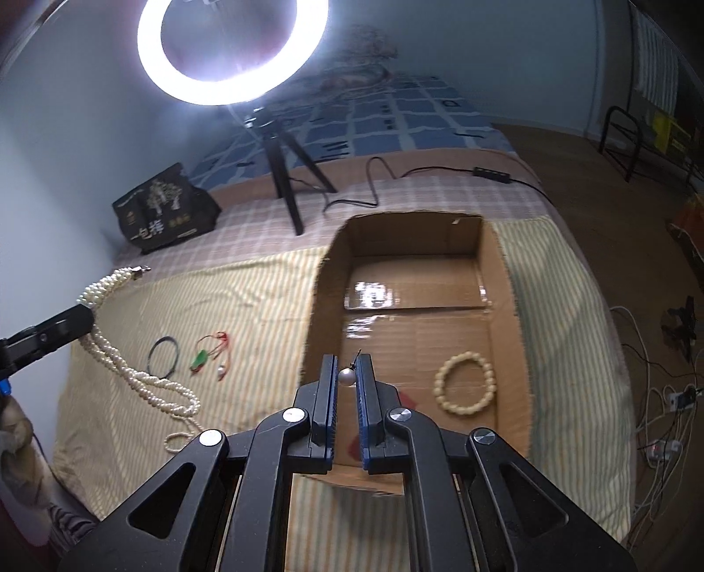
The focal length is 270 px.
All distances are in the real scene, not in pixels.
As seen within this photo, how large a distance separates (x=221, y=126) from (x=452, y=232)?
116.1 cm

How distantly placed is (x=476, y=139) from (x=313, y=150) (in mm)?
404

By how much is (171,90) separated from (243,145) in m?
0.59

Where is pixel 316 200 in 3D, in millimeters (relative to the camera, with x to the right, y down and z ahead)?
(-51, -159, 449)

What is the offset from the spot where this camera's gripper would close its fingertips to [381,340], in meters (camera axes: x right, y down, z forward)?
(0.035, 0.012, 0.139)

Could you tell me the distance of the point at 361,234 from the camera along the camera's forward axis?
311 millimetres

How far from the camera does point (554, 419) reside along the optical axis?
18.0 centimetres

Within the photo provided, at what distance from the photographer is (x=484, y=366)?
0.23 meters

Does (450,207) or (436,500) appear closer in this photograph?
(436,500)

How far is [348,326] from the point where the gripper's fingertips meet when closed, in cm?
15.6

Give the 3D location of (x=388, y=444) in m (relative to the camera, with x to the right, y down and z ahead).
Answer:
(0.013, 0.045, 0.070)

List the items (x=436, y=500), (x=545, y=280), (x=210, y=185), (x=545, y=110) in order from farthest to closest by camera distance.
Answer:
(x=545, y=110) → (x=210, y=185) → (x=545, y=280) → (x=436, y=500)

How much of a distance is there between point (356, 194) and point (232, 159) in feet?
1.75

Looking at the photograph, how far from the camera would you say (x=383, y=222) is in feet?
0.96

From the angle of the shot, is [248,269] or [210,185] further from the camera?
[210,185]

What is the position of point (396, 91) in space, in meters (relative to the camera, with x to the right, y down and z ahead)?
(0.205, -0.814, 0.865)

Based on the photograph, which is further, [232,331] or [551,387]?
[232,331]

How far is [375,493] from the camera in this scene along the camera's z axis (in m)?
0.14

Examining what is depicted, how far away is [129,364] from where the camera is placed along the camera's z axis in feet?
1.06

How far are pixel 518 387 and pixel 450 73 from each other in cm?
162.6

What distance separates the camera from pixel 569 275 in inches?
9.96

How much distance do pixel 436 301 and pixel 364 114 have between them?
0.74 metres

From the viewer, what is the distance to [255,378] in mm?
277

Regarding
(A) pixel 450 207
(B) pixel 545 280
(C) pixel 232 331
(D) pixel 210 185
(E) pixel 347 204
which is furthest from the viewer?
(D) pixel 210 185

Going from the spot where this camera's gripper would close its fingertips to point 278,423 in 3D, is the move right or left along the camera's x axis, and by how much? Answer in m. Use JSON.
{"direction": "left", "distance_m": 0.022}

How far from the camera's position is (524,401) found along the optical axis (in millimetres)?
157

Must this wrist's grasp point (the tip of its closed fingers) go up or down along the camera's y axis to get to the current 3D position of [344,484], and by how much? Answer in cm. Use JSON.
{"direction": "down", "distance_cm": 9.3}
